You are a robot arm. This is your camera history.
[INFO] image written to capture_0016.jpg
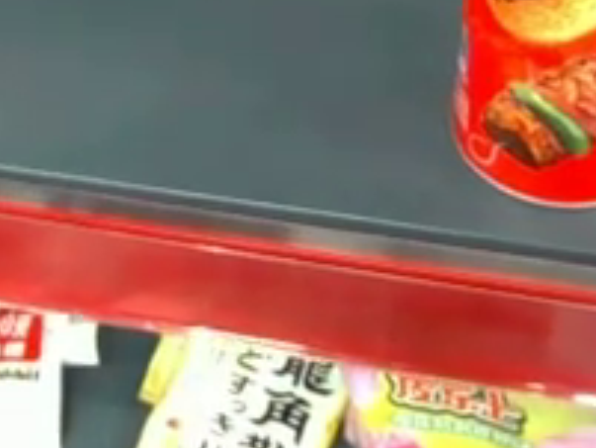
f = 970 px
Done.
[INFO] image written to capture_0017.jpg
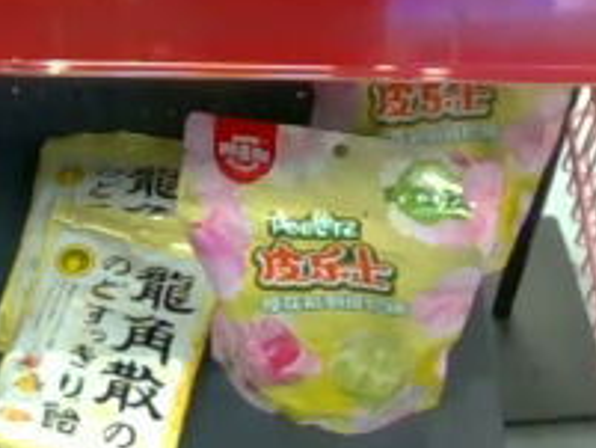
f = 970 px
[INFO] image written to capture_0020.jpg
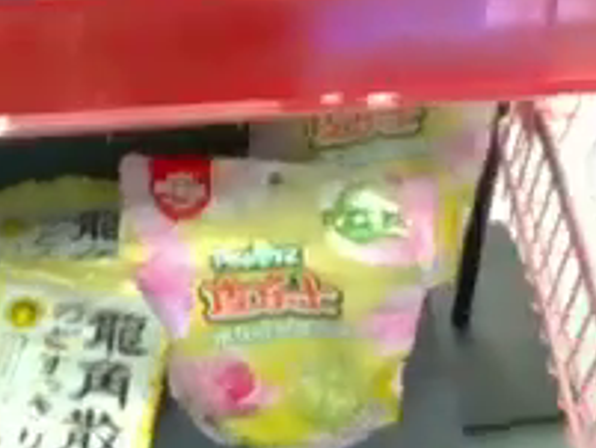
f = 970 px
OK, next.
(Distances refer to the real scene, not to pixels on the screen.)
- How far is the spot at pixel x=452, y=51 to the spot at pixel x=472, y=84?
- 1.2 centimetres.
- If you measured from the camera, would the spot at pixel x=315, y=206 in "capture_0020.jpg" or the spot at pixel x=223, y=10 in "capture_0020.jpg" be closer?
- The spot at pixel x=223, y=10 in "capture_0020.jpg".
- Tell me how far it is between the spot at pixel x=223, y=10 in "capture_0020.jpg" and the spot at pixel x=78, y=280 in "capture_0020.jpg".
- 44.9 centimetres.
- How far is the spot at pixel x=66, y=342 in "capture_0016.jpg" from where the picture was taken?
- 72.5 centimetres.
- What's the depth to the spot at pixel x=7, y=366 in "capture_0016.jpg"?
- 71.1 centimetres.
